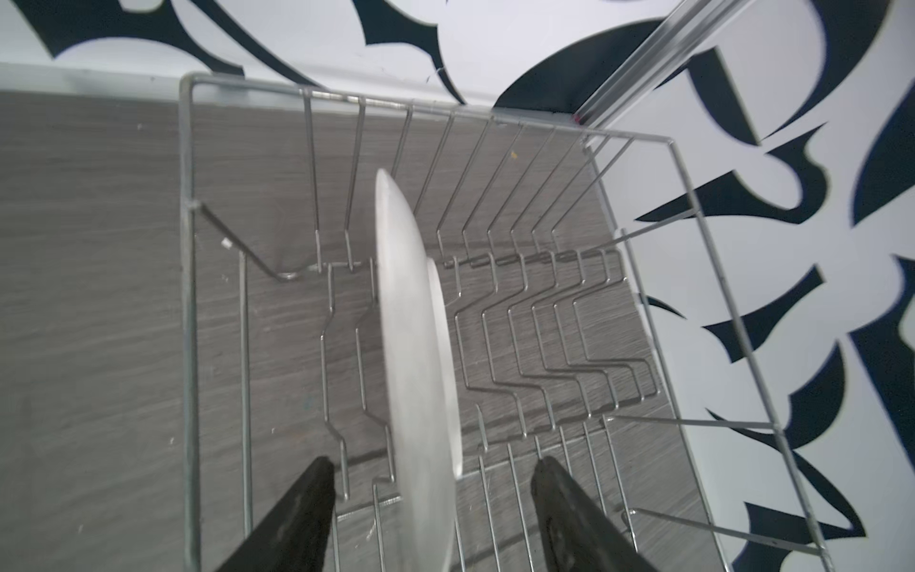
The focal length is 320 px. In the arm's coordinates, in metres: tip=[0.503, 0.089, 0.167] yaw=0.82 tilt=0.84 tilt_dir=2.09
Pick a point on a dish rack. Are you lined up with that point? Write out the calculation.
Dish rack: at (548, 306)
Going straight down, the gripper lands at: (433, 472)
Offset right in the picture ≈ 0.173 m
Offset up in the picture ≈ 0.104 m
Picture right, in the arm's axes = (cos(yaw), sin(yaw)) = (cos(0.82), sin(0.82)) = (0.682, 0.731)
Picture up, in the arm's axes = (-sin(yaw), cos(yaw)) = (-0.731, 0.682)
Move = offset right · picture right + offset up · picture up = 0.173 · (0.682, 0.731) + 0.104 · (-0.731, 0.682) = (0.042, 0.197) m
New position = tip + move = (0.503, 0.089) + (0.042, 0.197) = (0.545, 0.286) m
Length of the move = √(0.042² + 0.197²) = 0.201 m
Lined up (within 0.02 m)? 0.201 ≥ 0.02, so no
